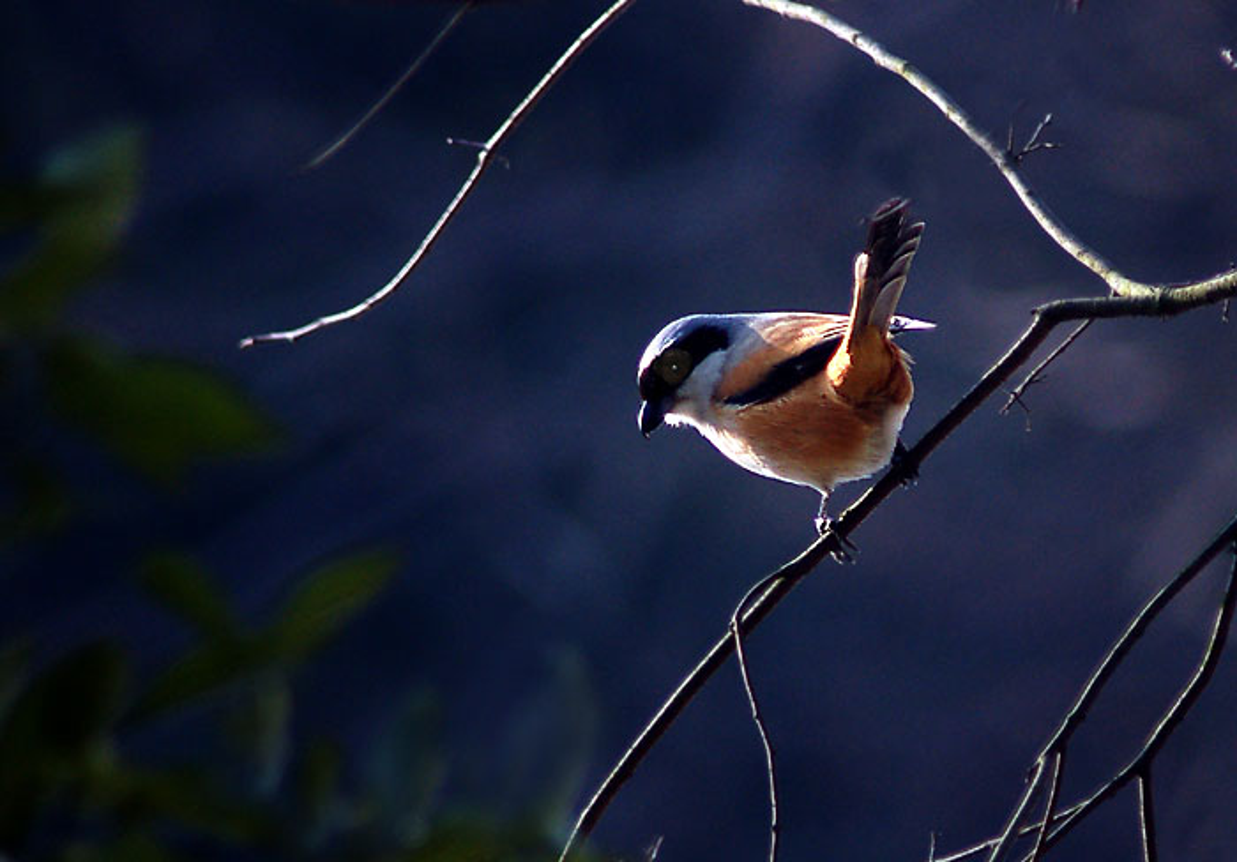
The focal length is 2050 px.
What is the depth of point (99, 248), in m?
0.328
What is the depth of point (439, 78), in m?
1.014
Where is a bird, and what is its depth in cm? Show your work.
Location: (796, 375)
Opposite edges: (644, 435), (926, 322)
Size in pixels = √((926 − 644)² + (435 − 322)²) = 304 px
True size ≈ 10.5 cm
Distance = focal length × true size / size in pixels = 2050 × 10.5 / 304 = 70.8 cm
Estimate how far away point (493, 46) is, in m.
1.016
